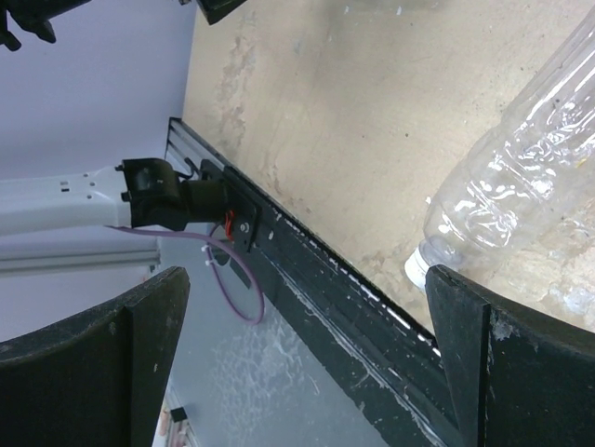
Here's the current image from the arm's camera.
Query: Say the depth of the spot at pixel (524, 383). Answer in a sentence.
Result: I'd estimate 7.9 centimetres.
Query: Tell me the depth offset from the spot at pixel (418, 90) to the spot at pixel (145, 90). Tell me briefly.
Result: Looks like 42.4 centimetres.
Query: Give the depth of the spot at pixel (18, 204) relative to the camera. Tell me briefly.
Result: 44.1 centimetres from the camera.
Query: What is the depth value of the spot at pixel (160, 163)? Answer in a sentence.
Result: The camera is 53.1 centimetres from the spot at pixel (160, 163).
Query: Tell me the distance from the camera to the spot at pixel (309, 31). Answer in a sentence.
Result: It's about 44.4 centimetres away.
Query: how far apart the spot at pixel (391, 99) and the spot at pixel (418, 90)
Tell me briefly.
Result: Around 2.9 centimetres.
Query: At what distance from the camera does the spot at pixel (391, 99) appear? Tell me briefly.
Result: About 35.1 centimetres from the camera.
Query: what's the real distance the spot at pixel (309, 31) to the spot at pixel (524, 383)
Tell me briefly.
Result: roughly 44.0 centimetres
